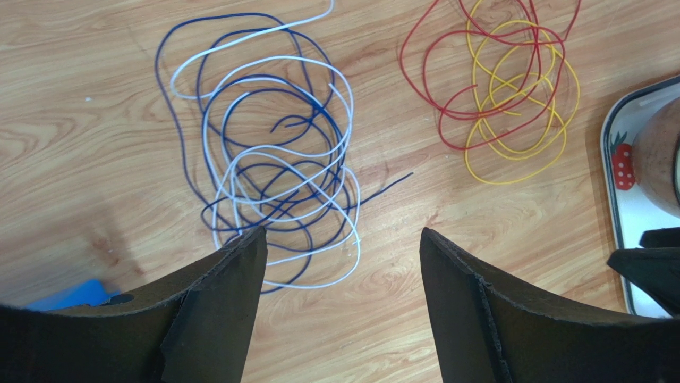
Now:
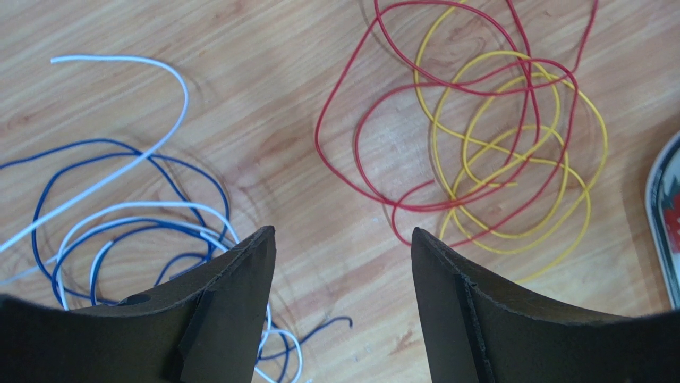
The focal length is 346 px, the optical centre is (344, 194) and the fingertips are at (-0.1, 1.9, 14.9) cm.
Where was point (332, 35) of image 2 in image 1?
out of view
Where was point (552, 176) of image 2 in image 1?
[543, 114]
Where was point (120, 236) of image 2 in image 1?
[253, 91]
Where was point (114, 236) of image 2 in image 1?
[248, 91]
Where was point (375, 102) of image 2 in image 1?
[440, 37]
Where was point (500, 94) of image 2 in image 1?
[520, 45]
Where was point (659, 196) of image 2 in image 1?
[608, 143]
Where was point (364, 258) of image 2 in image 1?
[415, 147]
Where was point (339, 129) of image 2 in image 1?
[414, 50]
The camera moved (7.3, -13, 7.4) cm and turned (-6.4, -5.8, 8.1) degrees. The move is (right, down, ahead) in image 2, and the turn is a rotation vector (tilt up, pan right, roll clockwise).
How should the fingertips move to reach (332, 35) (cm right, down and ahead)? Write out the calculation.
Match in image 1: out of view, so can't triangulate
Depth by eye ~ 19.1 cm
Right of the camera = (x - centre x) * depth / focal length = (332 - 344) * 19.1 / 346 = -0.7 cm
Down from the camera = (y - centre y) * depth / focal length = (35 - 194) * 19.1 / 346 = -8.8 cm
From the fingertips = (right, down, depth) - fingertips = (-0.7, -8.8, 19.1) - (-0.1, 1.9, 14.9) = (-0.6, -10.7, 4.2) cm
Would the fingertips close on that exact spot? no
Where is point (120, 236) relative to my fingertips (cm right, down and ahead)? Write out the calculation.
Match in image 1: (253, 91)
Lens distortion: small
Without the rotation = (253, 91) rotated by (6.4, 5.8, -8.1) degrees = (270, 62)
Shift in y = 62 - 236 = -174 px
Pixels from centre = 62 - 194 = -132 px
Depth = (focal length * move down - pixels from centre * move ahead) / shift = (346 * (-13) - (-132) * 7.4) / (-174) = (-4498 - (-976.8)) / (-174) = -3521.2 / (-174) = 20.2 cm
Right of the camera ~ -13.3 cm
Down from the camera ~ 2.5 cm
From the fingertips = (right, down, depth) - fingertips = (-13.3, 2.5, 20.2) - (-0.1, 1.9, 14.9) = (-13.2, 0.6, 5.3) cm
Would the fingertips close on that exact spot? no
